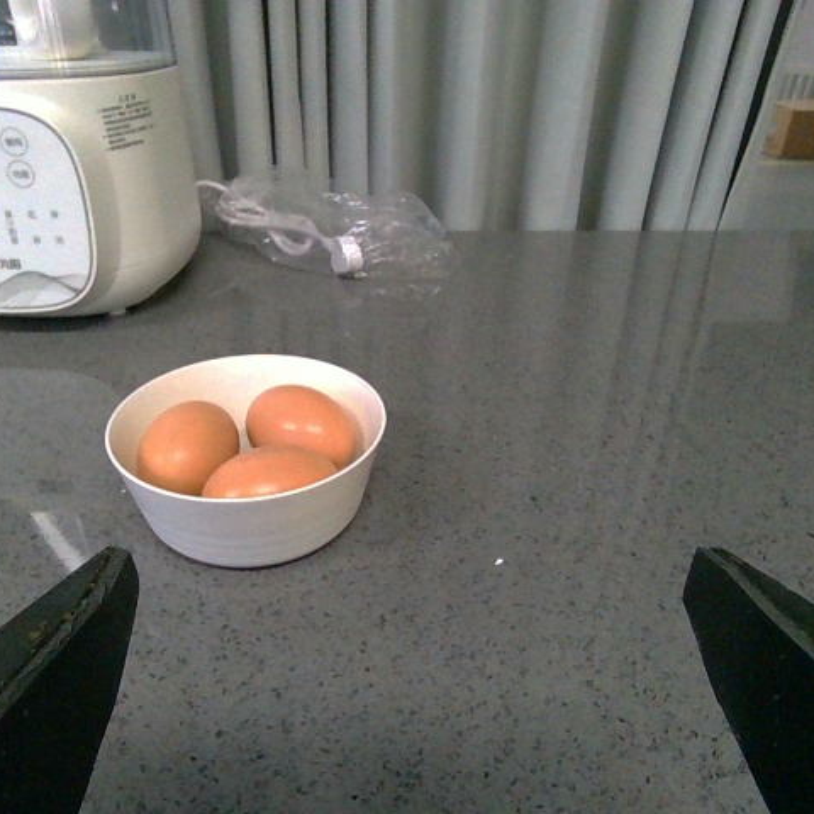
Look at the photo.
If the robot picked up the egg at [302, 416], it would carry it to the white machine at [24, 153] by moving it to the left in the frame.
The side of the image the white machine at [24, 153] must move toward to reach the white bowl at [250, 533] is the right.
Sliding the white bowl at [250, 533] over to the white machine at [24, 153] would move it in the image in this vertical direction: up.
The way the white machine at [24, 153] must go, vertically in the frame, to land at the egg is down.
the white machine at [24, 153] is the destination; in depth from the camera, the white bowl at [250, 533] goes farther
